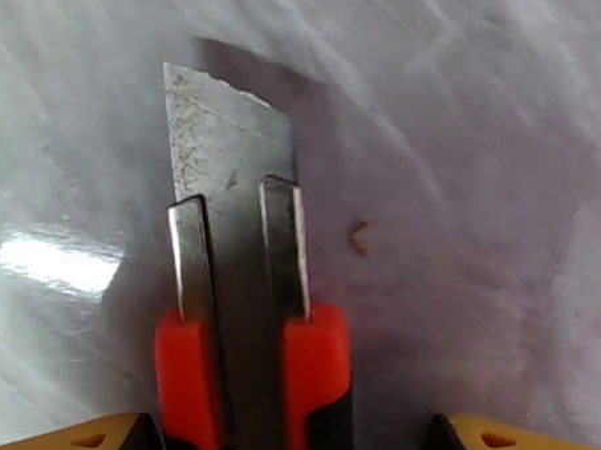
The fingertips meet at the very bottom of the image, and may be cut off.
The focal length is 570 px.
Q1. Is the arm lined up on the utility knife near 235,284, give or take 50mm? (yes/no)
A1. yes

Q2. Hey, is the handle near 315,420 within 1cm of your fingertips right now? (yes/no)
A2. no

